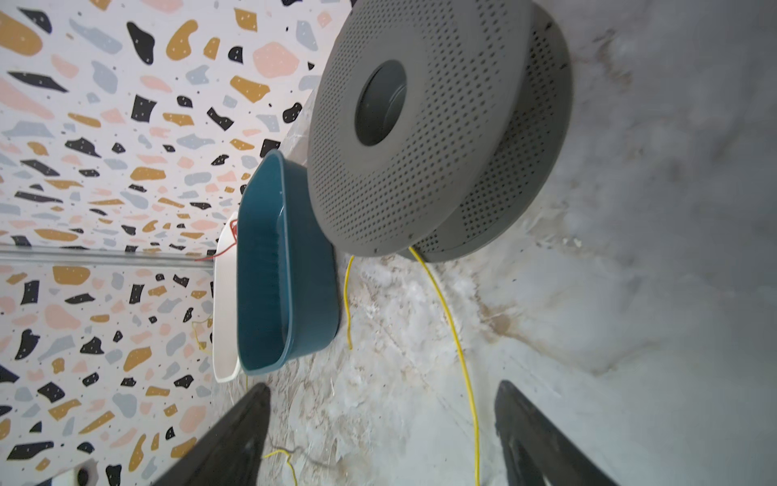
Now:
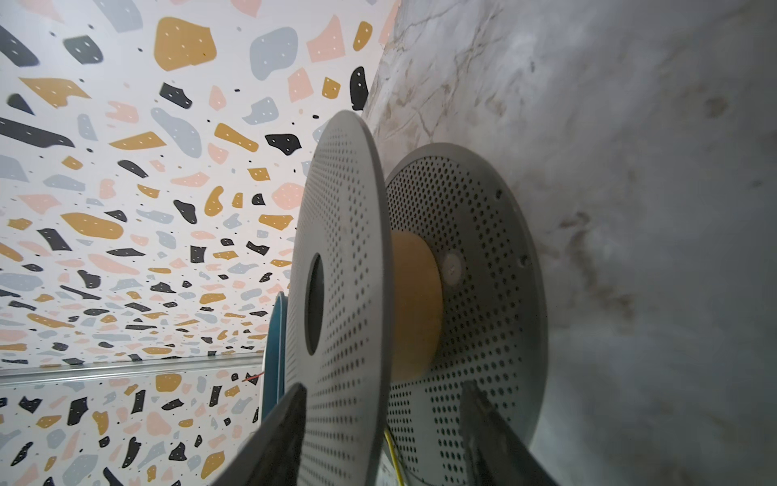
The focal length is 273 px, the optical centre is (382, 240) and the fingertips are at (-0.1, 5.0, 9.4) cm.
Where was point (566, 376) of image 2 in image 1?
[580, 130]
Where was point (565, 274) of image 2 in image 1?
[591, 70]
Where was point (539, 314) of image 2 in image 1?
[568, 98]
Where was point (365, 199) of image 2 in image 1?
out of view
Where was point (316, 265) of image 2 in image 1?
[372, 79]
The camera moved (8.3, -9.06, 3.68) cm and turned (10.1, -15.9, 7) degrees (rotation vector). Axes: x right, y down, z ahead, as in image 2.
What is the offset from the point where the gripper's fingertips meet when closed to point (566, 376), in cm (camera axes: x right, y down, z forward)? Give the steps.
Same point in image 1: (580, 130)
Lens distortion: small, but non-square pixels can throw off triangulation
Depth ≈ 9.1 cm
Right of the camera ≈ 6.1 cm
Down from the camera ≈ 4.3 cm
From the fingertips = (right, down, depth) - fingertips = (6.1, 4.3, 9.1) - (-0.1, 5.0, 9.4) = (6.2, -0.7, -0.3) cm
Is that point where the fingertips would close? no
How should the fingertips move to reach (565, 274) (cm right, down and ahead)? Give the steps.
Same point in image 1: (591, 70)
Lens distortion: small, but non-square pixels can throw off triangulation
Depth ≈ 9.4 cm
Right of the camera = (x - centre x) · depth / focal length = (565 - 382) · 9.4 / 273 = 6.3 cm
Down from the camera = (y - centre y) · depth / focal length = (274 - 240) · 9.4 / 273 = 1.2 cm
From the fingertips = (right, down, depth) - fingertips = (6.3, 1.2, 9.4) - (-0.1, 5.0, 9.4) = (6.4, -3.8, 0.0) cm
Is that point where the fingertips would close? no
